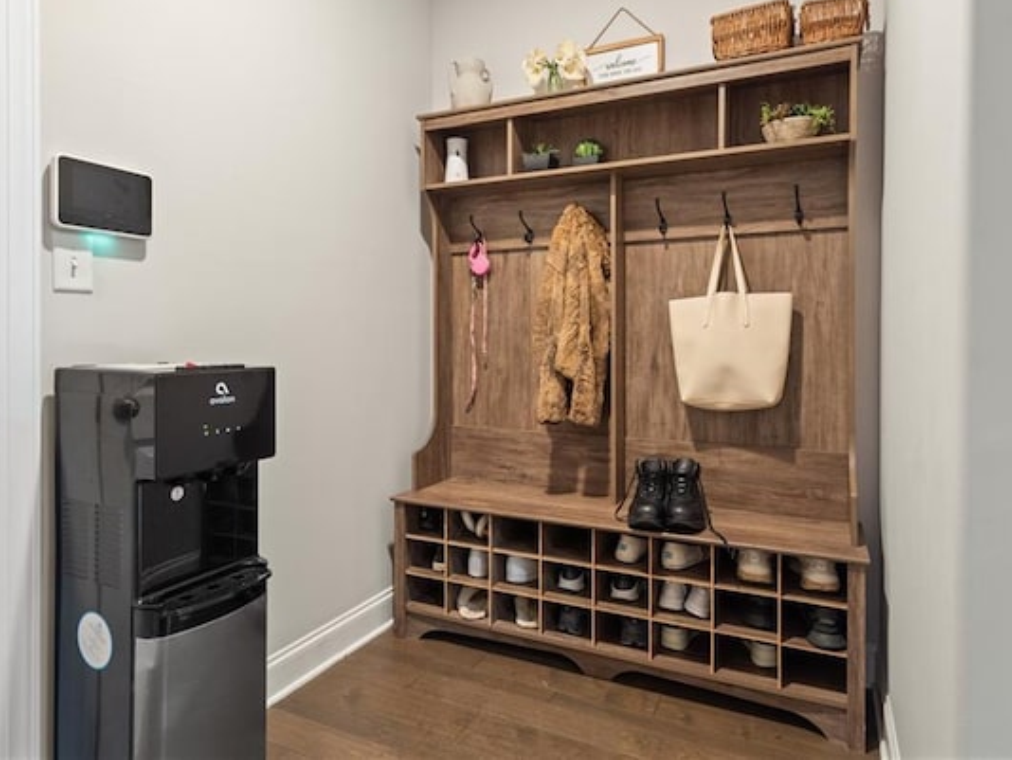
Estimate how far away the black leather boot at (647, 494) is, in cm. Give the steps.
Edges: (649, 457), (645, 531)
Actual size ~ 23.1 cm
Size in the image = sqrt((649 - 645)**2 + (531 - 457)**2) = 74 px
Focal length ~ 660 px
Depth = focal length * actual size / size in the image = 660 * 23.1 / 74 = 206.0 cm
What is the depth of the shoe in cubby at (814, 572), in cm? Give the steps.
Edges: (789, 567), (840, 572)
Actual size ~ 14.2 cm
Size in the image = sqrt((840 - 789)**2 + (572 - 567)**2) = 51 px
Depth = focal length * actual size / size in the image = 660 * 14.2 / 51 = 183.8 cm
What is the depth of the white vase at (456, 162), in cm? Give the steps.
Edges: (456, 136), (456, 182)
Actual size ~ 18.2 cm
Size in the image = 182 - 136 = 46 px
Depth = focal length * actual size / size in the image = 660 * 18.2 / 46 = 261.1 cm
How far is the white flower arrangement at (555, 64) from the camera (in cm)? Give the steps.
Edges: (524, 75), (585, 61)
Actual size ~ 23.0 cm
Size in the image = sqrt((585 - 524)**2 + (75 - 61)**2) = 63 px
Depth = focal length * actual size / size in the image = 660 * 23.0 / 63 = 241.0 cm
